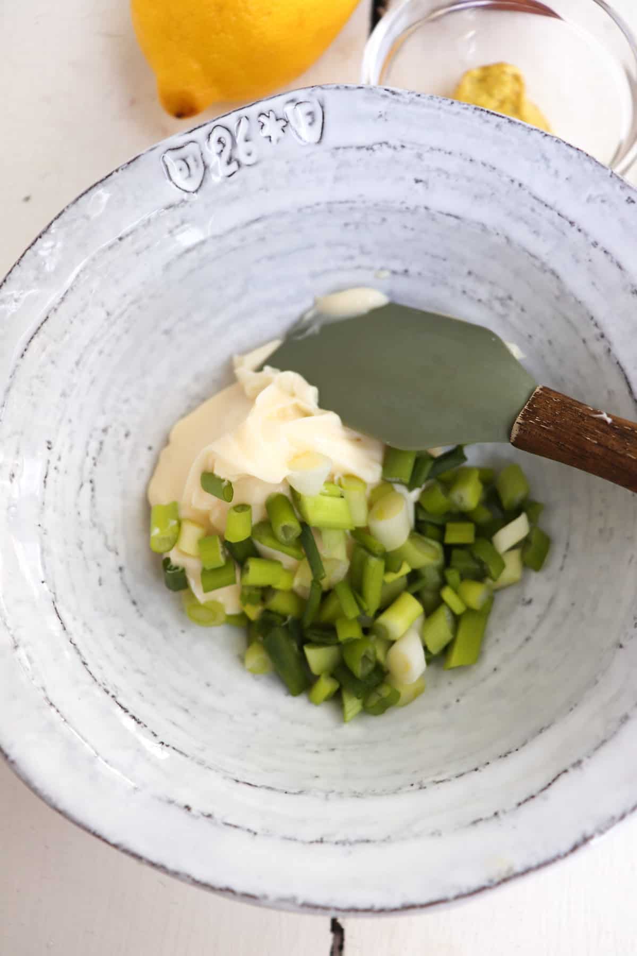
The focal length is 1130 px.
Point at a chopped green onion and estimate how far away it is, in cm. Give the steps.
Location: (286, 659)
Opposite edges: (272, 628), (301, 692)
Size in pixels = sqrt((301 - 272)^2 + (692 - 628)^2) = 70 px
Actual size ≈ 1.9 cm
Distance = focal length * actual size / size in pixels = 1130 * 1.9 / 70 = 30.7 cm
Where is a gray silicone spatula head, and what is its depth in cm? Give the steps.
Location: (411, 377)
Opposite edges: (275, 352), (527, 400)
Size in pixels = sqrt((527 - 275)^2 + (400 - 352)^2) = 257 px
Actual size ≈ 7.0 cm
Distance = focal length * actual size / size in pixels = 1130 * 7.0 / 257 = 30.8 cm
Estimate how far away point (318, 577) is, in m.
0.304
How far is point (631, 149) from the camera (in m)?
0.348
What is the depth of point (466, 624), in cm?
30.9
